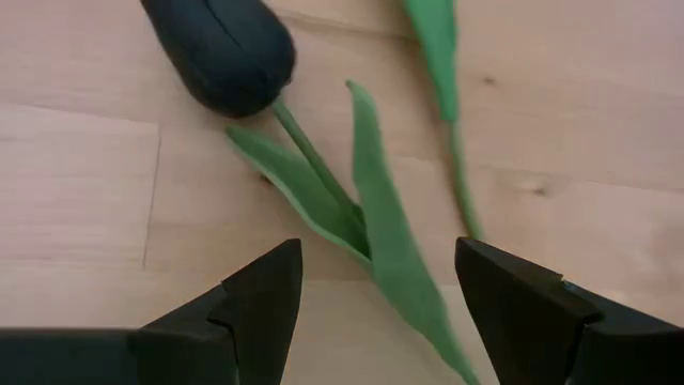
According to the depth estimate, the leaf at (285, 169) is twelve centimetres from the camera.
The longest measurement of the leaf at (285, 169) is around six centimetres.
